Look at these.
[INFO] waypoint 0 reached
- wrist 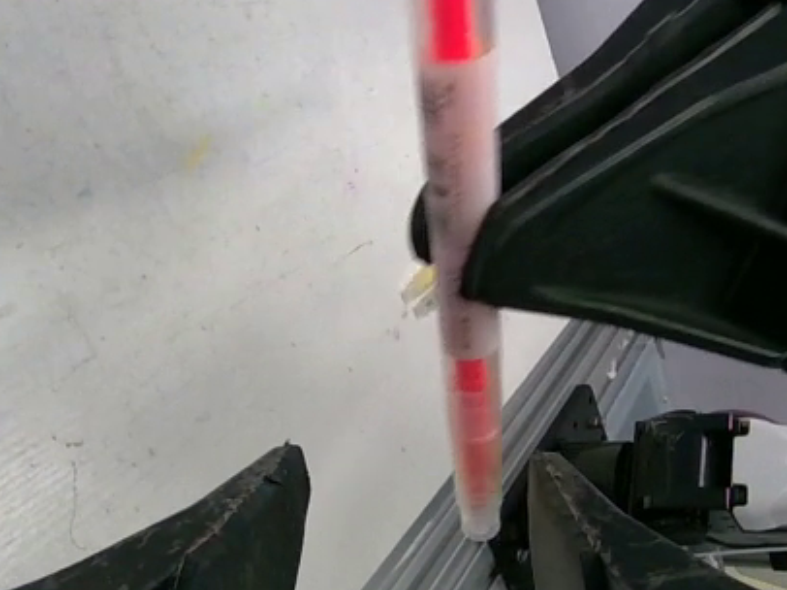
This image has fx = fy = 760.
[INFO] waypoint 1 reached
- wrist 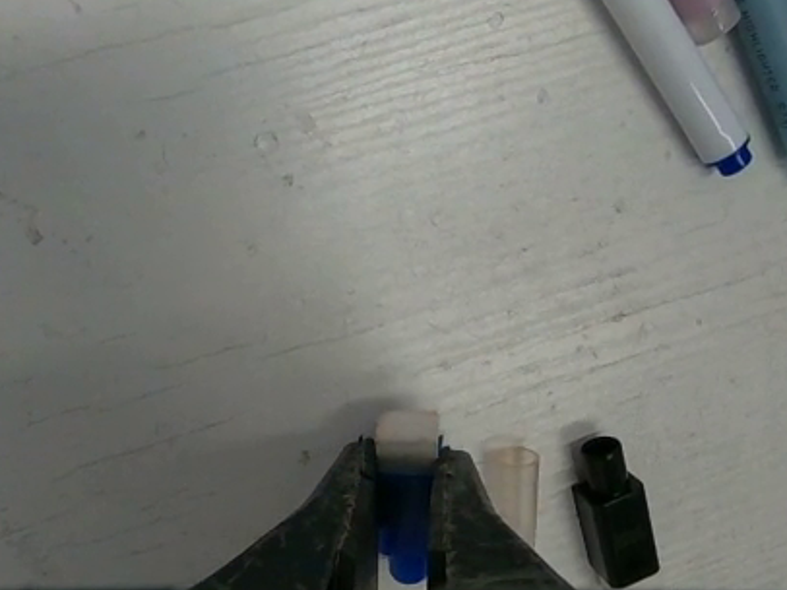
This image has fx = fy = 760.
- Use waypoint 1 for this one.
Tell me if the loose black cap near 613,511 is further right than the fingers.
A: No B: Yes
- B
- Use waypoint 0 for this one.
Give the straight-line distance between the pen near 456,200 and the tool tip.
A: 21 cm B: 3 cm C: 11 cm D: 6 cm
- D
